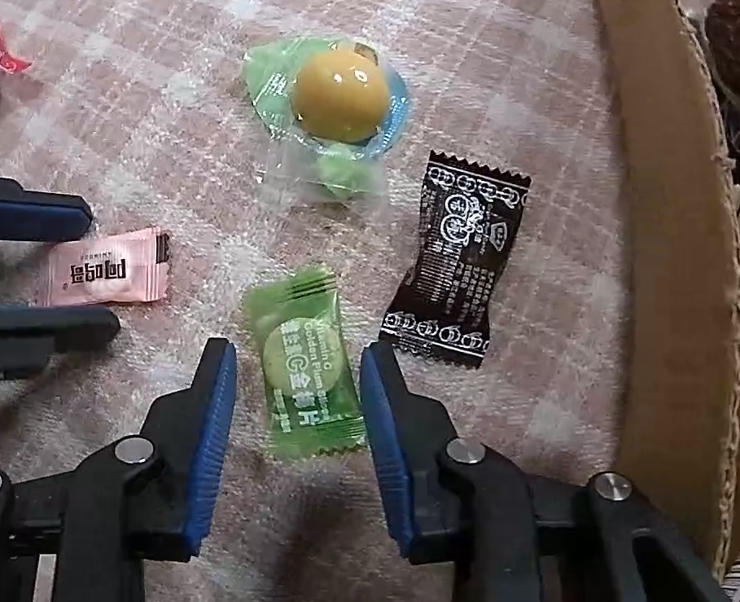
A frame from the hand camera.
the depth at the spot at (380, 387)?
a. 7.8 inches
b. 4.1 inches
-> b
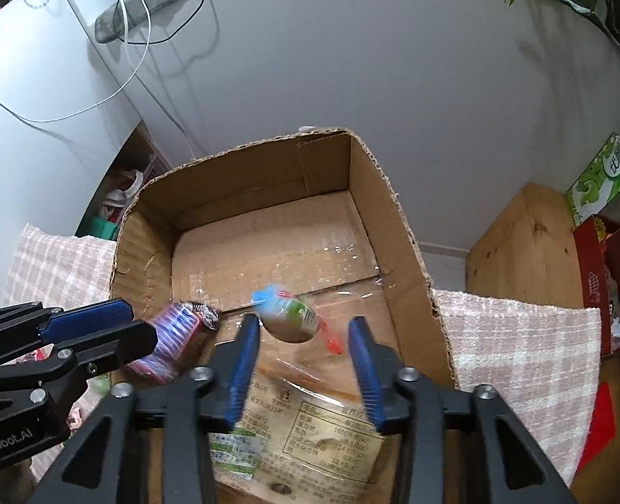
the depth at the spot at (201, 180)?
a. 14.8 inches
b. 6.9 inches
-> b
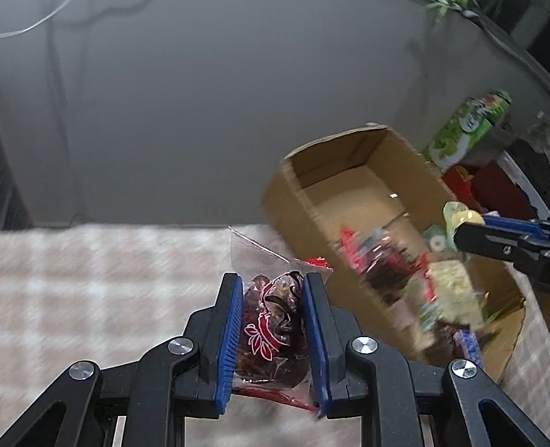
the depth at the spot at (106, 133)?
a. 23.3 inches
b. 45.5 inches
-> a
